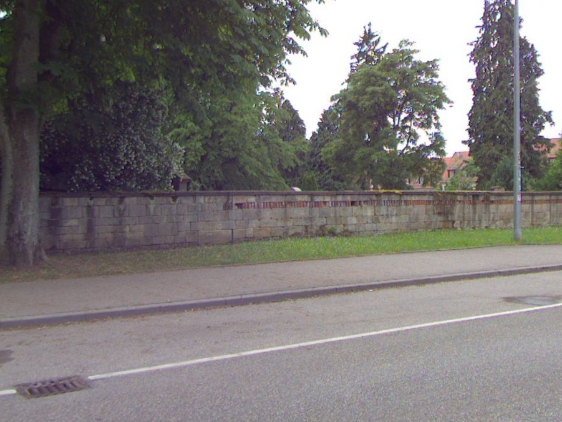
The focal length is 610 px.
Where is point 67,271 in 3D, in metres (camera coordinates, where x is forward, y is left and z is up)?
(10.76, 3.73, -1.00)

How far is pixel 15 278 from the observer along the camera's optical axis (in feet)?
32.8

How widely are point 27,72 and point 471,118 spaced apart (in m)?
48.9

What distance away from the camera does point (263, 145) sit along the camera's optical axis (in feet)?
127

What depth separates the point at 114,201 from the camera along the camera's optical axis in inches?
562

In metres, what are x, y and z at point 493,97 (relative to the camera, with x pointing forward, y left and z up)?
(53.35, -18.62, 9.53)

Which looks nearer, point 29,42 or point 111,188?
point 29,42

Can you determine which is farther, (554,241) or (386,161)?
(386,161)

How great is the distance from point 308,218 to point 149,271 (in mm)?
7398

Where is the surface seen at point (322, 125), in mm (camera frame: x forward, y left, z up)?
(70452, -4735, 9495)

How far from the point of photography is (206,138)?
36628mm

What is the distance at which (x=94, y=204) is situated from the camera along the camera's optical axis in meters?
14.0

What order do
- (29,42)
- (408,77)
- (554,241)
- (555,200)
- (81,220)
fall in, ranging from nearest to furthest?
(29,42) < (81,220) < (554,241) < (555,200) < (408,77)

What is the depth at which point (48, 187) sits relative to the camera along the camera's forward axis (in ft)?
44.4

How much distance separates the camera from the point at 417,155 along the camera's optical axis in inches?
2259

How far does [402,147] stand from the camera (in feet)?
201

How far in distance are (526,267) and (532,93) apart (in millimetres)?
44462

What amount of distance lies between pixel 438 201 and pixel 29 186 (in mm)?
13453

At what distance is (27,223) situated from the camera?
1152 centimetres

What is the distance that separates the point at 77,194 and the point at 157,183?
309 centimetres

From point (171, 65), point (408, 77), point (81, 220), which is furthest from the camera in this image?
point (408, 77)

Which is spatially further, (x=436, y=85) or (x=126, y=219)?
(x=436, y=85)

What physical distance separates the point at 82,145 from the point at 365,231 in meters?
8.12
